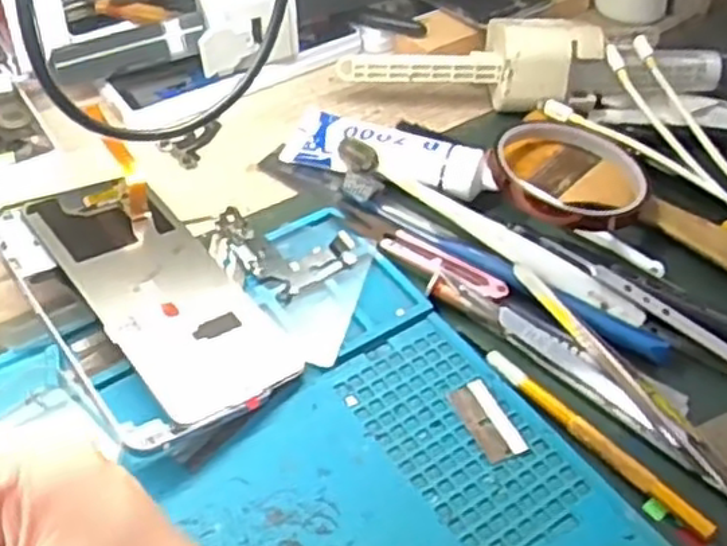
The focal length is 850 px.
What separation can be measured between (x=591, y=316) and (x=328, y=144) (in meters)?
0.178

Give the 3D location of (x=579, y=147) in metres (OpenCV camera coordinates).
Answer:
(0.128, -0.075, 0.519)

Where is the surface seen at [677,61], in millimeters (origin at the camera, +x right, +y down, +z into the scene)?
(196, -133, 550)

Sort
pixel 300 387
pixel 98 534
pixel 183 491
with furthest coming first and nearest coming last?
1. pixel 300 387
2. pixel 183 491
3. pixel 98 534

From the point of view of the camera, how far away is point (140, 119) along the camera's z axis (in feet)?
1.710

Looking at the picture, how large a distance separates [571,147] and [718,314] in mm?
138

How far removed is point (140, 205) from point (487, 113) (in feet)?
0.790

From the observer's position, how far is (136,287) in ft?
1.331

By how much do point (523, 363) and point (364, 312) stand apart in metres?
0.080

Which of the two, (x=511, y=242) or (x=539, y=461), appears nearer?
(x=539, y=461)

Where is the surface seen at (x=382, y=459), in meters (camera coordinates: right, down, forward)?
(0.008, 0.081, 0.378)

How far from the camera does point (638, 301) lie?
1.428 feet

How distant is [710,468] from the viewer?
0.387 m

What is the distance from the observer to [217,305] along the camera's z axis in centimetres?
41.3

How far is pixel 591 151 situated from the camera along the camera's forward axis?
0.517 meters

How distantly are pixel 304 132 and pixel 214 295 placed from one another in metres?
0.144

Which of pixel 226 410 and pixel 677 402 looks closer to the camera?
pixel 226 410

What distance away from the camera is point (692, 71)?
54.8cm

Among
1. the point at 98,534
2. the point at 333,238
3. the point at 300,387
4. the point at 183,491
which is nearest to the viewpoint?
the point at 98,534

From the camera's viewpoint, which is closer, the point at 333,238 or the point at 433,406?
the point at 433,406

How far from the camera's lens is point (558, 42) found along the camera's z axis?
527 millimetres

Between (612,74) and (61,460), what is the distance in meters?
0.423

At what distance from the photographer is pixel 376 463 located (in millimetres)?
375
